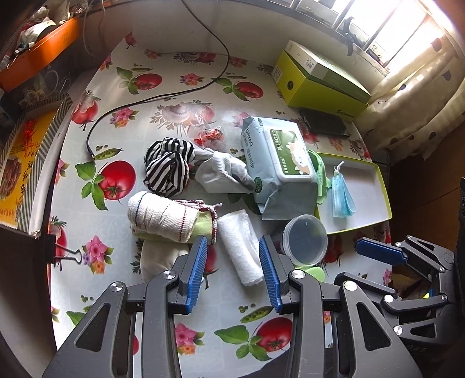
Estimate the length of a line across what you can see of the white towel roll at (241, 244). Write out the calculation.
Real size ≈ 10.7 cm
Edges: (228, 212), (257, 284)
Apparent size = √((257 - 228)² + (284 - 212)²) = 78 px
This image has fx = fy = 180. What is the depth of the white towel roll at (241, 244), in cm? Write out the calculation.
Depth = focal length · real size / apparent size = 180 · 10.7 / 78 = 24.7 cm
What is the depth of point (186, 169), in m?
0.233
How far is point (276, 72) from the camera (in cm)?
40.5
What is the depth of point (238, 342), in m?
0.203
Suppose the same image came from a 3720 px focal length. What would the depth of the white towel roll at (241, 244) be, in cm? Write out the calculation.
Depth = focal length · real size / apparent size = 3720 · 10.7 / 78 = 510.3 cm
